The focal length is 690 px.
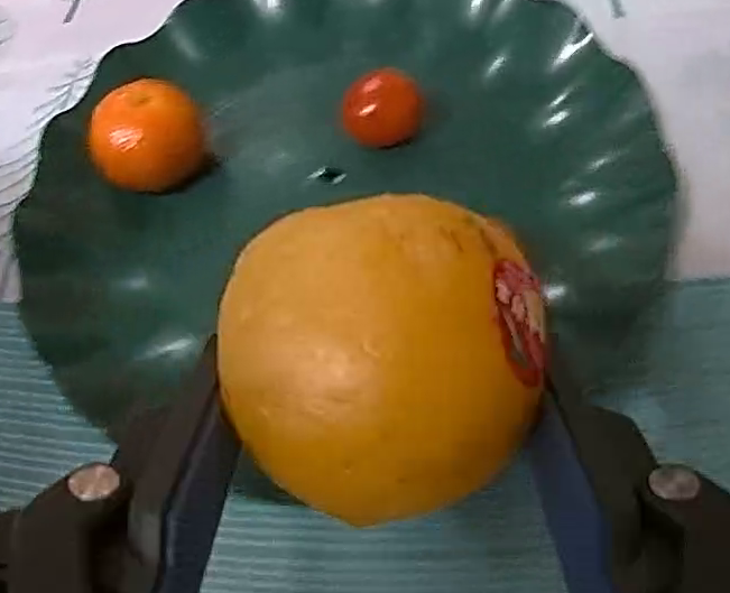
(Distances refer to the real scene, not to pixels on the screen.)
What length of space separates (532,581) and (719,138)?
18.4 centimetres

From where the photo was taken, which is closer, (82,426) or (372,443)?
(372,443)

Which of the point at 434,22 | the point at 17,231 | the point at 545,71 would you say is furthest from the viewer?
the point at 434,22

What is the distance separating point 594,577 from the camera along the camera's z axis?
75 mm

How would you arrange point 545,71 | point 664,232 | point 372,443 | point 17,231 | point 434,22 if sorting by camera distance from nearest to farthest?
point 372,443
point 664,232
point 17,231
point 545,71
point 434,22

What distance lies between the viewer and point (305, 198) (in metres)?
0.25

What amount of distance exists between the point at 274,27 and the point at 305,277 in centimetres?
23.0

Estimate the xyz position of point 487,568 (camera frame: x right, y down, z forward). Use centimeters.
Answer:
(3.4, 8.0, 18.5)

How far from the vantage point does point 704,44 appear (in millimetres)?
273

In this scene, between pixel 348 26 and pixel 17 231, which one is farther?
pixel 348 26

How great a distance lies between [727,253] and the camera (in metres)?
0.22

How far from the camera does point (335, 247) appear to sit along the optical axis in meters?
0.10

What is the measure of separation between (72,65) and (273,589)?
0.892 ft

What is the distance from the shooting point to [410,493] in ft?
0.31

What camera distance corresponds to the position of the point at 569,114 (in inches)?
9.72

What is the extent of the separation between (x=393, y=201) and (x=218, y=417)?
0.137ft

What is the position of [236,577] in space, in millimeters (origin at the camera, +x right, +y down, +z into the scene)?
(-38, 86, 192)

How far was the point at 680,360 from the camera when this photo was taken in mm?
206

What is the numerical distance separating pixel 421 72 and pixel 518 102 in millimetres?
44

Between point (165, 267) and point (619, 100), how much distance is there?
178 mm

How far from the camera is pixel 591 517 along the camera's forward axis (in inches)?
3.11

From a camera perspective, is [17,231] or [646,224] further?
[17,231]

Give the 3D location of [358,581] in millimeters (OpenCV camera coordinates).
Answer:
(-2, 83, 188)
